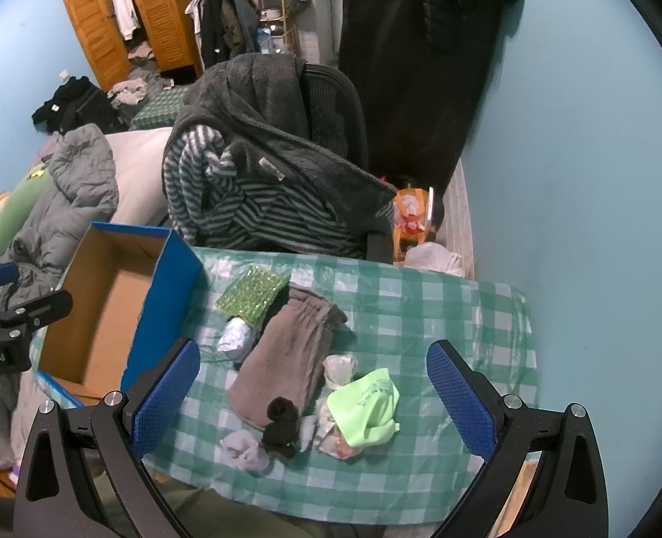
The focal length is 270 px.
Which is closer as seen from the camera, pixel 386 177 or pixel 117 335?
pixel 117 335

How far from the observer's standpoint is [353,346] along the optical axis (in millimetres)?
383

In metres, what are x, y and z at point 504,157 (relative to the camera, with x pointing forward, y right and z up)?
(0.581, 0.468, 0.291)

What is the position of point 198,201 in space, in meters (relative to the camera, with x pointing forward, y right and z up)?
(0.557, -0.299, 0.154)

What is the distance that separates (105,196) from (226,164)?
775mm

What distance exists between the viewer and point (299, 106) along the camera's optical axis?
1.523ft

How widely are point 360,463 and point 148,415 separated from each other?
0.343m

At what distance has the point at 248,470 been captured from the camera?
0.298 meters

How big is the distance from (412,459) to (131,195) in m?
1.216

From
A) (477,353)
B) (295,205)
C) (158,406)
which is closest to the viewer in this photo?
(158,406)

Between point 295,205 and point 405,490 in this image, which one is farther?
point 295,205

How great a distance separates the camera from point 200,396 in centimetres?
34.5

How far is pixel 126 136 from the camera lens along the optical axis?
1078 mm

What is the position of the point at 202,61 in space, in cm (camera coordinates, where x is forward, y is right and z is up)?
(154.9, -99.0, 166.6)

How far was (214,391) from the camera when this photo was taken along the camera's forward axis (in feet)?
1.150

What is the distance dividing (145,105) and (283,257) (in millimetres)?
1994

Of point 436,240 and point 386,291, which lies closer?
point 386,291

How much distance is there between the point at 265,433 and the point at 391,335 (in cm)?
22.3

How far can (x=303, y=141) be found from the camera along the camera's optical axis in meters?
0.469

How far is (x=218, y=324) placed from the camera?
398 millimetres

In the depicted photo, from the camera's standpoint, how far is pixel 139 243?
15.89 inches

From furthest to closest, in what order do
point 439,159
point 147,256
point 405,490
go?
1. point 439,159
2. point 147,256
3. point 405,490

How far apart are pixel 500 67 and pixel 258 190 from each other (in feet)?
2.611
